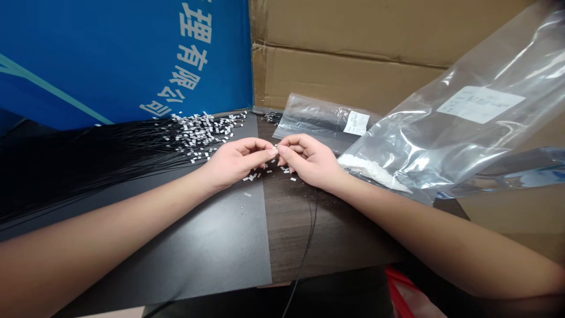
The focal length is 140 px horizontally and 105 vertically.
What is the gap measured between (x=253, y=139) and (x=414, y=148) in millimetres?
299

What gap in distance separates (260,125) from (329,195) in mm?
281

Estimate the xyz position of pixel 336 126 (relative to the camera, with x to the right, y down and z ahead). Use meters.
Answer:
(0.143, -0.104, 0.337)

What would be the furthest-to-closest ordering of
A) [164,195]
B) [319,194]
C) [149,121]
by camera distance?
[149,121]
[319,194]
[164,195]

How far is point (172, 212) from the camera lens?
0.18 meters

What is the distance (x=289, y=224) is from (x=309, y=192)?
0.08 metres

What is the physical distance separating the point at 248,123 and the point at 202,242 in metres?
0.34

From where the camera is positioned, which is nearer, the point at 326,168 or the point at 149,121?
the point at 326,168

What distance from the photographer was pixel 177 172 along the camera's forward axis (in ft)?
0.91

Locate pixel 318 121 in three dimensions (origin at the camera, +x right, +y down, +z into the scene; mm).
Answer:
(100, -123, 342)

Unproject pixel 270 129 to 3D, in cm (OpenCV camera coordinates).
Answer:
(-1.7, -10.4, 36.7)

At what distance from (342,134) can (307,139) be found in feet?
0.58

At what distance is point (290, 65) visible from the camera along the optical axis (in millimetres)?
273

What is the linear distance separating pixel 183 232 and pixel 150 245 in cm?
4.7

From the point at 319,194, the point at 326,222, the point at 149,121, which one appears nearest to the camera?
the point at 326,222

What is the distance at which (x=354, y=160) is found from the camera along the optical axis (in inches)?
11.74

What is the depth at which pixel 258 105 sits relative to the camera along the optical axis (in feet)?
1.22

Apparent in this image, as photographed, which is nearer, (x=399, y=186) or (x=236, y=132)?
(x=399, y=186)

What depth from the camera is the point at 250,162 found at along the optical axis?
201mm

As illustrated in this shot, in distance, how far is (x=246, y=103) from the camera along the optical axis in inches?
15.08

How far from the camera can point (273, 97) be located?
344 mm

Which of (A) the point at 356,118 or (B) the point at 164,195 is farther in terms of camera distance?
(A) the point at 356,118

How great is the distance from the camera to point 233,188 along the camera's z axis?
25.5 centimetres
